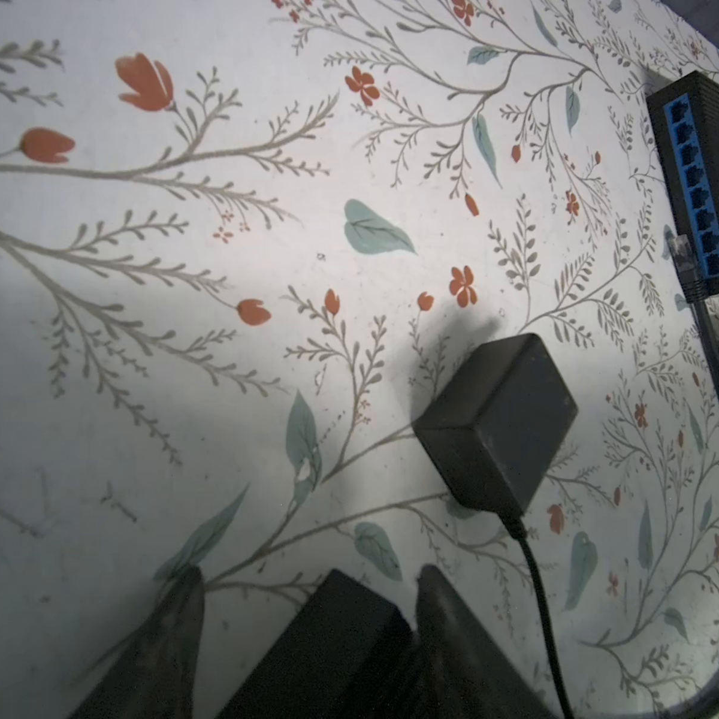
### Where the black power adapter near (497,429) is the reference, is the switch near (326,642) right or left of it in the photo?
left

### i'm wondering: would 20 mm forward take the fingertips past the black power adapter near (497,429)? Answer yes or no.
no

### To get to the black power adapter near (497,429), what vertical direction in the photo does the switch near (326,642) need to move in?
up

